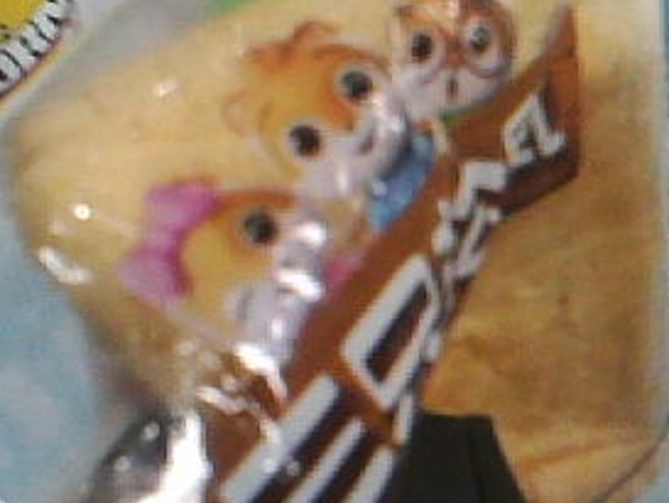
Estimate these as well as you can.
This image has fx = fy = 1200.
<question>Let me know the depth of the golden bread at (x=510, y=180).</question>
<answer>Depth: 0.118m.</answer>
<question>Let me know the depth of pixel (x=91, y=192).</question>
<answer>Depth: 0.096m.</answer>
<question>Let me know the depth of pixel (x=312, y=185).</question>
<answer>Depth: 0.098m.</answer>
<question>Let me know the depth of pixel (x=55, y=136).</question>
<answer>Depth: 0.100m.</answer>
<question>Let me know the depth of pixel (x=650, y=376).</question>
<answer>Depth: 0.147m.</answer>
<question>Let me know the depth of pixel (x=138, y=133).</question>
<answer>Depth: 0.099m.</answer>
<question>Distance from camera to pixel (x=253, y=342): does it exceed 0.06m?</question>
<answer>Yep.</answer>
<question>What's the camera depth reading for pixel (x=569, y=332)?</question>
<answer>The depth is 0.137m.</answer>
